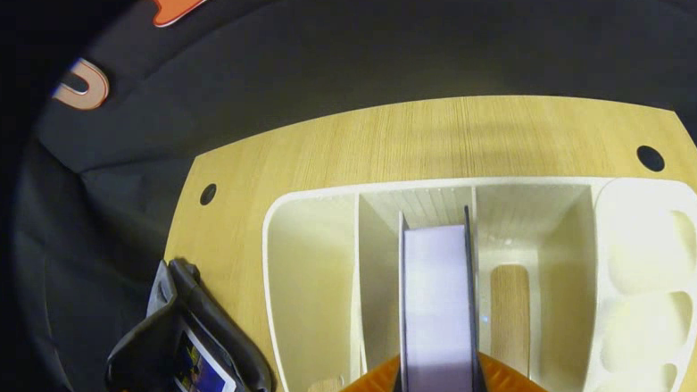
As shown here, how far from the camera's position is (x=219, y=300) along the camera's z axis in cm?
46.6

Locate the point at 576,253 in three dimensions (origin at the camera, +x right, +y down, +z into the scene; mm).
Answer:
(169, 43, 161)

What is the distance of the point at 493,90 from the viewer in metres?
0.385

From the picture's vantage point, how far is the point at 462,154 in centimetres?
37.9

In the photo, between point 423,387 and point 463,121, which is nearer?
point 423,387

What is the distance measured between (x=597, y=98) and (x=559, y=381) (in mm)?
476

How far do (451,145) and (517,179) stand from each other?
0.828 ft

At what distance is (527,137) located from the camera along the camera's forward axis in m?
0.348

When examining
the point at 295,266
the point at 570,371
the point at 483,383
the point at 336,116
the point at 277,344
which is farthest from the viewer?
the point at 336,116

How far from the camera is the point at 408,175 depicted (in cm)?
40.1

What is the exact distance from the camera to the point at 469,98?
419mm

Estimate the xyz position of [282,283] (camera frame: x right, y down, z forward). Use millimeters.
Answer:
(-62, 83, 239)

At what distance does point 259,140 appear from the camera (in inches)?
23.99

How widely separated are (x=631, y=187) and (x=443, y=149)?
0.945ft

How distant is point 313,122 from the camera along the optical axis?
0.552 m

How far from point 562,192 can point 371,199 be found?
0.440ft

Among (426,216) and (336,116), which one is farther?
(336,116)

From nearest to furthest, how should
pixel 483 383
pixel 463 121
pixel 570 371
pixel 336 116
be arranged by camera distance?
pixel 483 383 → pixel 570 371 → pixel 463 121 → pixel 336 116

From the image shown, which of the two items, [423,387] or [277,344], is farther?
[277,344]

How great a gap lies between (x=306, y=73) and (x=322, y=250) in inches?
11.93

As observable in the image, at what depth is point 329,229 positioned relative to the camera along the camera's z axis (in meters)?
0.274

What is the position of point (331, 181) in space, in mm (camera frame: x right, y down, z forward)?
(-28, -26, 459)

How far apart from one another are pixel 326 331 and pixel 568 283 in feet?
0.828
